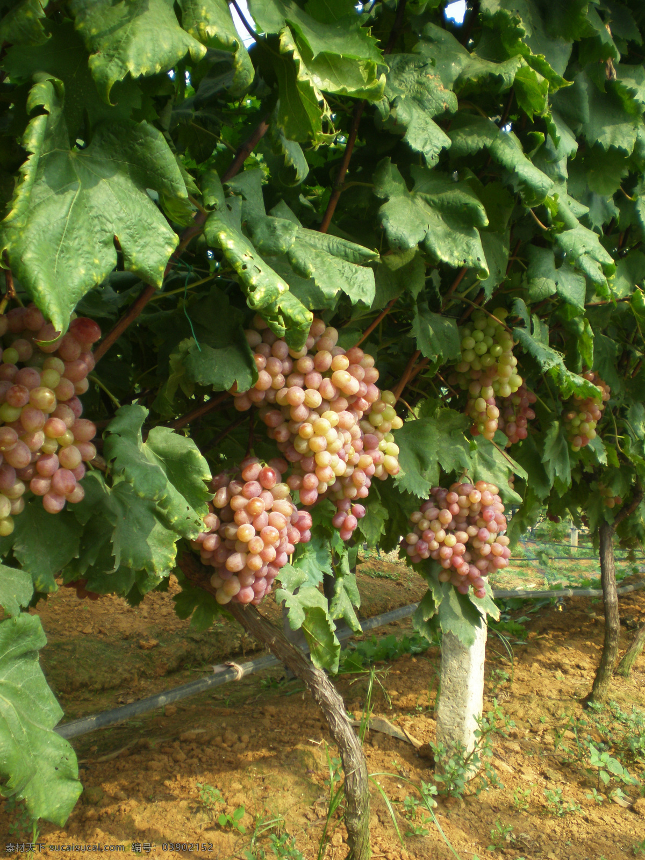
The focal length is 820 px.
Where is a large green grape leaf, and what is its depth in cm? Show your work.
Location: (158, 470)
Endpoints: (115, 416), (200, 528)
Size in pixels = √((200 - 115)² + (528 - 416)²) = 141 px
Actual size ≈ 14.0 cm
Depth = focal length · actual size / size in pixels = 820 · 14.0 / 141 = 81.4 cm
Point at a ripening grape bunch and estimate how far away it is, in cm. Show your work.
Location: (324, 418)
Endpoints: (259, 316), (364, 514)
Size in pixels = √((364 - 259)² + (514 - 316)²) = 224 px
Actual size ≈ 26.5 cm
Depth = focal length · actual size / size in pixels = 820 · 26.5 / 224 = 97.0 cm
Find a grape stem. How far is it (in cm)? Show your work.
Location: (181, 245)
Endpoints: (97, 360), (267, 118)
Size in pixels = √((267 - 97)² + (360 - 118)²) = 296 px
Actual size ≈ 30.7 cm
Depth = focal length · actual size / size in pixels = 820 · 30.7 / 296 = 85.0 cm
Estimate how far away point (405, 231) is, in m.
0.935
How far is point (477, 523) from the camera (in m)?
1.291
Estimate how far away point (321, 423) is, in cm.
94.3
